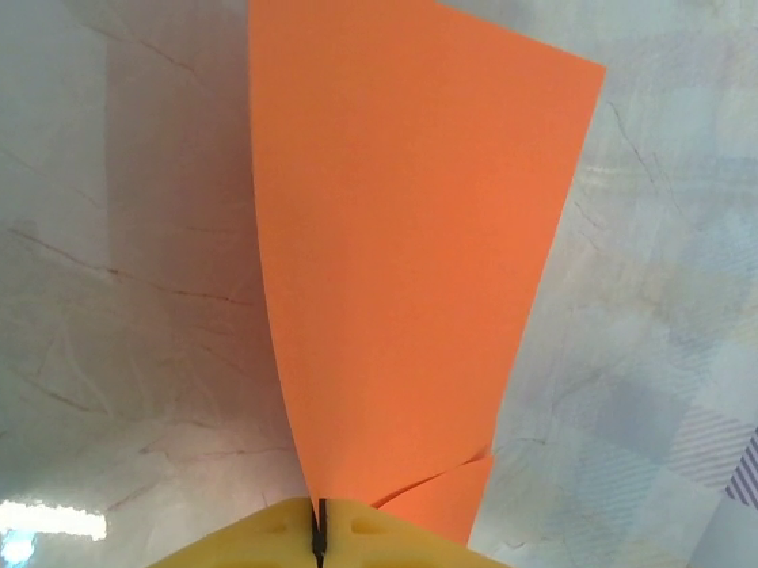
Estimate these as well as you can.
- I'd like the distance from the camera to the sheet at (412, 258). Tell me briefly.
- Somewhere near 12.7 centimeters.
- up or down in the cam view to aim at the sheet at (412, 258)
Tell me briefly.
- Up, as the camera sees it.
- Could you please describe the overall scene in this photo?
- A yellow two-fingered gripper at the bottom of the view is at the lower end of a flat orange piece that looks like paper, which has a slit or tear near the bottom. Behind it is a pale surface with reddish, vein-like lines on the left and a faded checked and striped pattern on the right. A bright reflection shows in the lower left corner.
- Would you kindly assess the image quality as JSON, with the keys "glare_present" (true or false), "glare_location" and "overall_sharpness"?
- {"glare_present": true, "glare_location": "lower left", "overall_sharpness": "slightly soft"}
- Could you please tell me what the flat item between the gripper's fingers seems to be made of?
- It seems to be made of paper or thin card.
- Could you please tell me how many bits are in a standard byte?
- Eight bits.
